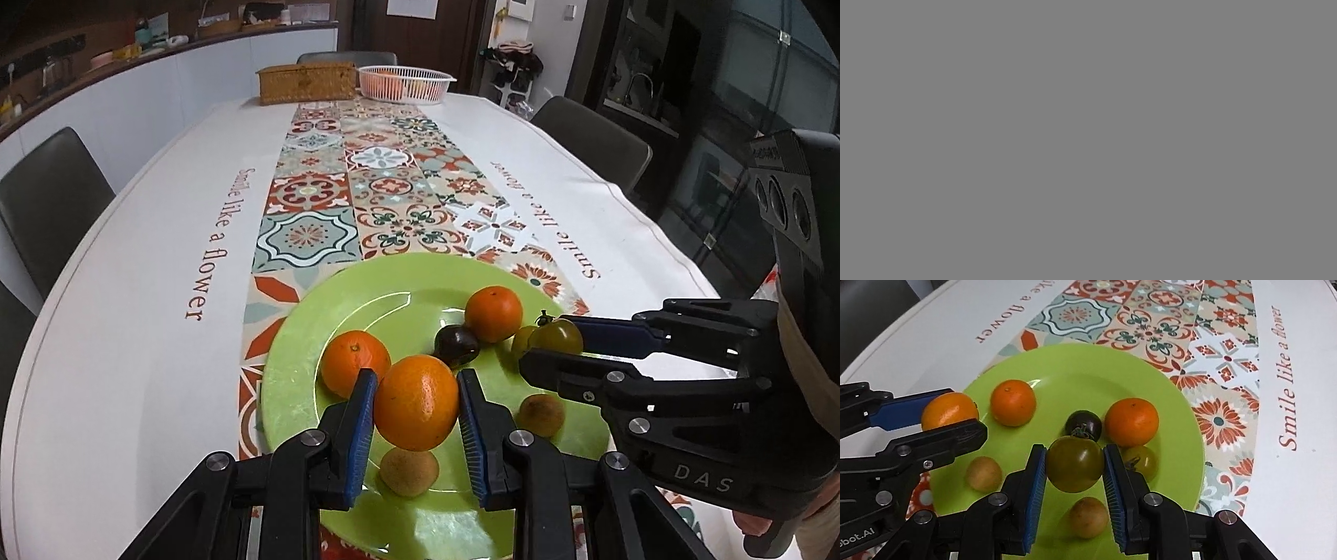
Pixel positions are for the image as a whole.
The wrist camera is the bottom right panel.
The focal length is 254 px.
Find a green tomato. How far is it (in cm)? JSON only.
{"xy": [1075, 463], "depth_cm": 10.7}
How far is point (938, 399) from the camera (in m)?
0.13
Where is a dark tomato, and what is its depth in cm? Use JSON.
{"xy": [1084, 425], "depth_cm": 18.6}
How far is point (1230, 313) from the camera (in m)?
0.30
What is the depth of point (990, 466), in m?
0.17
